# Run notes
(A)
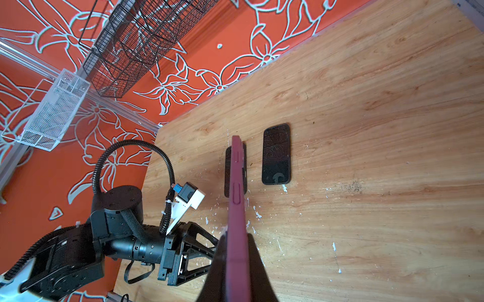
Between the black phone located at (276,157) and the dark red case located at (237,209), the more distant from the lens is the black phone.
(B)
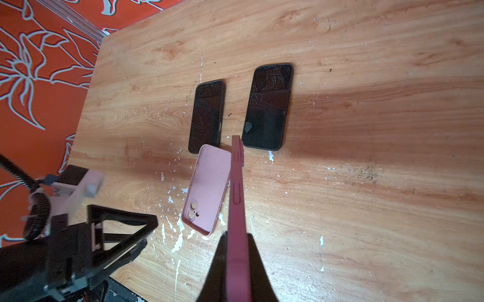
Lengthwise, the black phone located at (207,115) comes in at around 5.2 inches.
